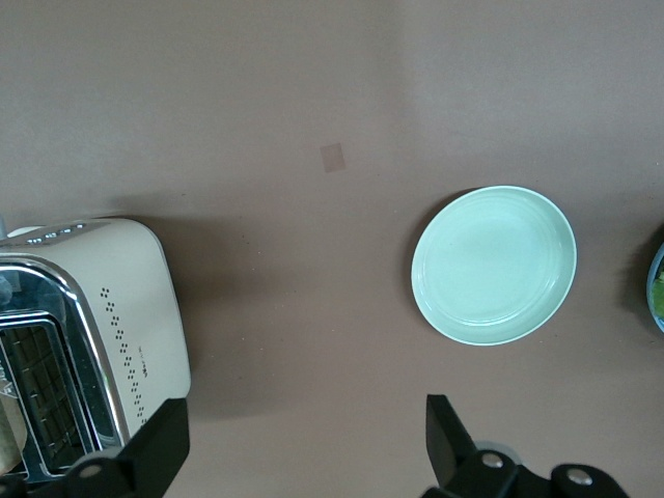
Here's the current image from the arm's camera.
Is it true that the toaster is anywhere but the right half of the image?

yes

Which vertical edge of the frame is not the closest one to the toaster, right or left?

right

